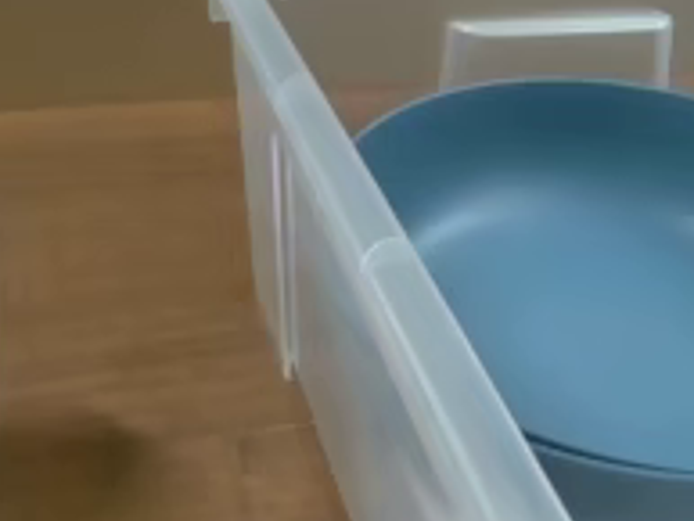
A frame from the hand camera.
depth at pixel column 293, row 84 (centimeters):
29
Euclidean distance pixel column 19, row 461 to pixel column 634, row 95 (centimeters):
24
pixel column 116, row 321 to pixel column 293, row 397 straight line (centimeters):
8
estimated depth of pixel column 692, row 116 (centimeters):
42
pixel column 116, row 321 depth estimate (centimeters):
43
